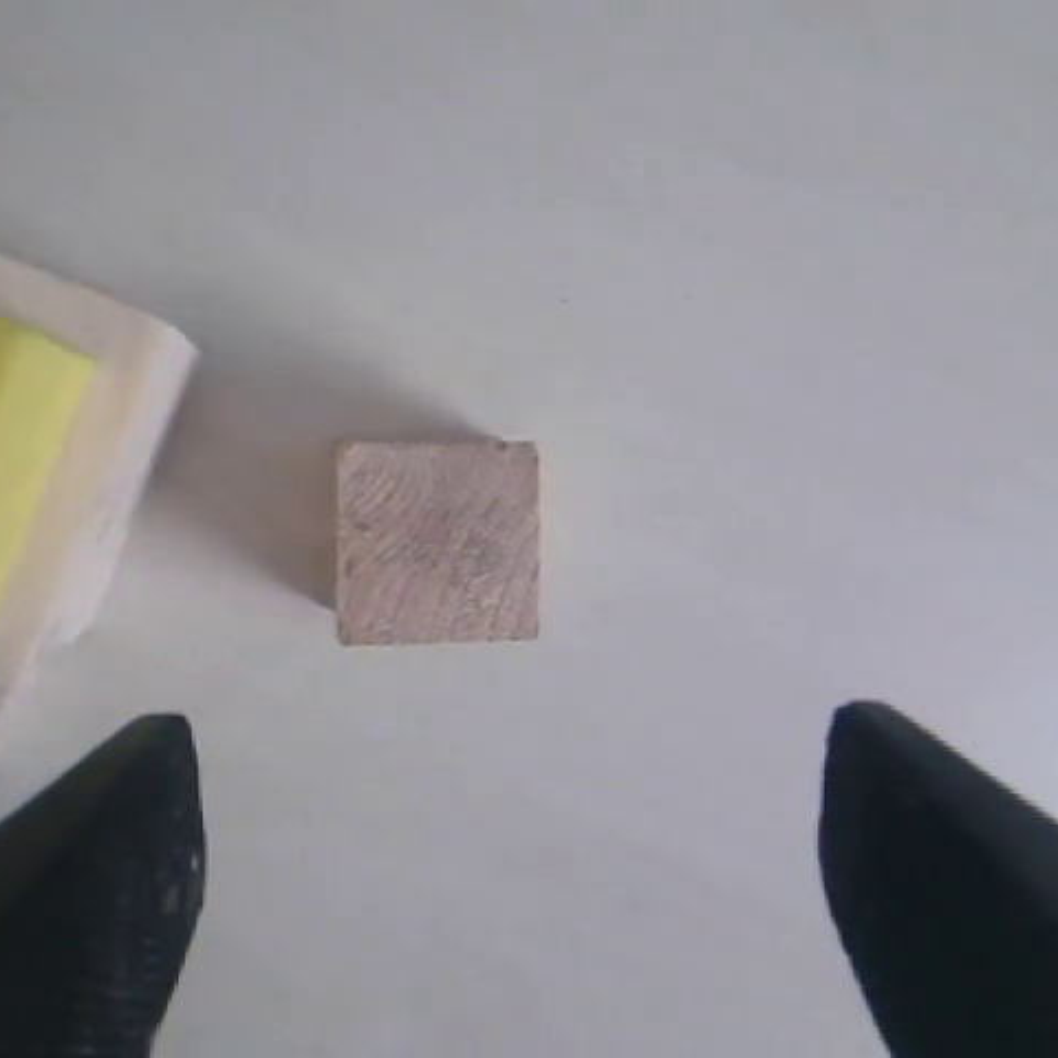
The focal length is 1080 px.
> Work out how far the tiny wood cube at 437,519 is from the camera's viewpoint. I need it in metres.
0.262 m
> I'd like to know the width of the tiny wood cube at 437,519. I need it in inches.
1.9 in
